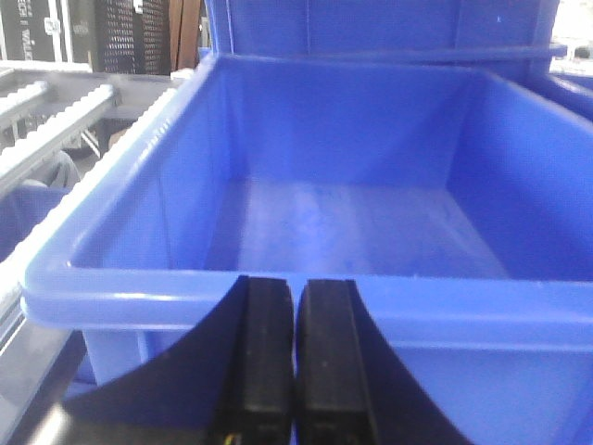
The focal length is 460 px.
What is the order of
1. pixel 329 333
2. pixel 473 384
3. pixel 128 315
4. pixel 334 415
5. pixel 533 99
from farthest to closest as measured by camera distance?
1. pixel 533 99
2. pixel 473 384
3. pixel 128 315
4. pixel 329 333
5. pixel 334 415

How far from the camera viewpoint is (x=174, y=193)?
0.34 meters

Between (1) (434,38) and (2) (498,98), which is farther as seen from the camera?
(1) (434,38)

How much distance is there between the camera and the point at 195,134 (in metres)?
0.41

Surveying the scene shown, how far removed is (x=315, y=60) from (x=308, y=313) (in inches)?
20.63

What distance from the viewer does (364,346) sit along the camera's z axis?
89mm

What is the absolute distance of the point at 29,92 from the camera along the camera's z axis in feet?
3.28

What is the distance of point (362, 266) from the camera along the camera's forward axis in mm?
474

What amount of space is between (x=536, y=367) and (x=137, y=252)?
20.4cm

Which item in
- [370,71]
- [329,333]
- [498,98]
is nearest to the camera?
[329,333]

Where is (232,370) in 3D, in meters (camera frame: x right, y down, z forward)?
(-0.009, 0.029, 0.077)

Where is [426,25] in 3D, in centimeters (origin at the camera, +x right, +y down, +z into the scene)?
(18.0, -22.2, 58.7)

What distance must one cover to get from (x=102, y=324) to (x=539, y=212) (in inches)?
15.41

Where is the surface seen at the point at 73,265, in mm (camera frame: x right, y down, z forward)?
(-84, 26, 184)

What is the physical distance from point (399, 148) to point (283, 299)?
0.55 meters

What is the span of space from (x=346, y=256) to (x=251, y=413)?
1.386 feet

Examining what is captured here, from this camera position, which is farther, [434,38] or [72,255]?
[434,38]

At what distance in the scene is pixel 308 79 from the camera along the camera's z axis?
58.2cm

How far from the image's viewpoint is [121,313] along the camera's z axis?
17.0 centimetres

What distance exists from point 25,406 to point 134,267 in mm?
140

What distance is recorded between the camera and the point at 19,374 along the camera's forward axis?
1.069 feet

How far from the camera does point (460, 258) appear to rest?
0.49 m

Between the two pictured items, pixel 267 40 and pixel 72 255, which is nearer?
pixel 72 255
